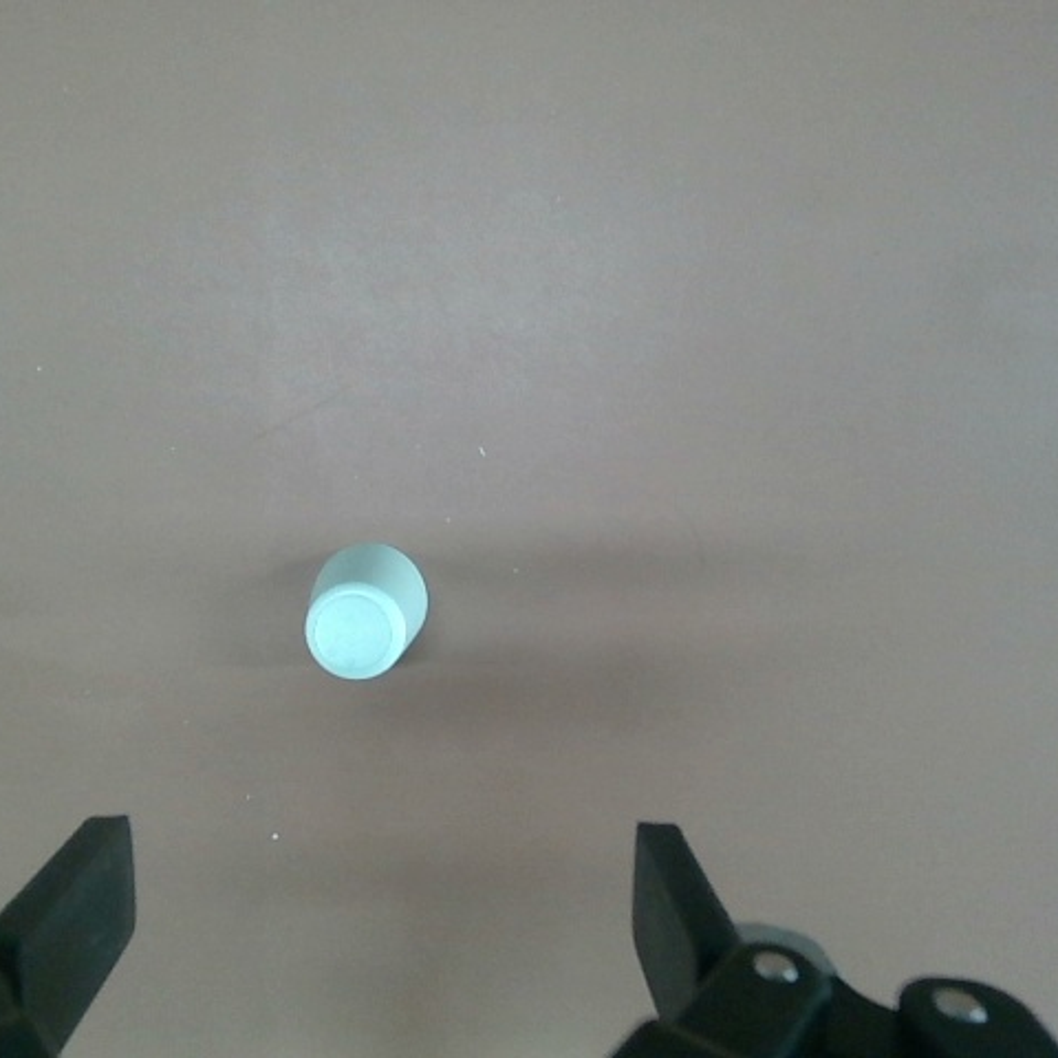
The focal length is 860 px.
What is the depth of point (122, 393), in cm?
54.3
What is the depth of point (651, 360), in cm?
53.6
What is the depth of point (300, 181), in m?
0.523
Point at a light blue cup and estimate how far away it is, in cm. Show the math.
Location: (366, 611)
Opposite edges: (315, 587), (414, 636)
Size in pixels = √((414 - 315)² + (636 - 587)²) = 110 px
Actual size ≈ 6.2 cm
Distance = focal length · actual size / size in pixels = 860 · 6.2 / 110 = 48.5 cm
